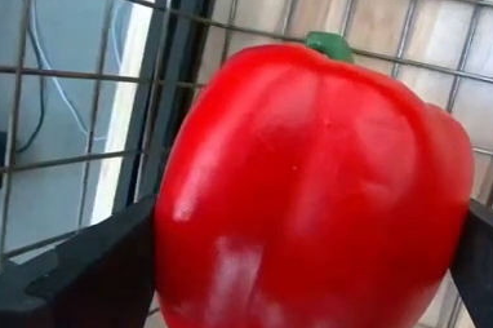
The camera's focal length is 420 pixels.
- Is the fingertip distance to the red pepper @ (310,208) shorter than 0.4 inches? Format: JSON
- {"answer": false}
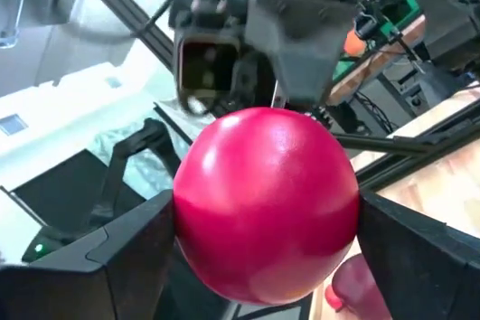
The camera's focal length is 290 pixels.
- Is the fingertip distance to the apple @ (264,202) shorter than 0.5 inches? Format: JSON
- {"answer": false}
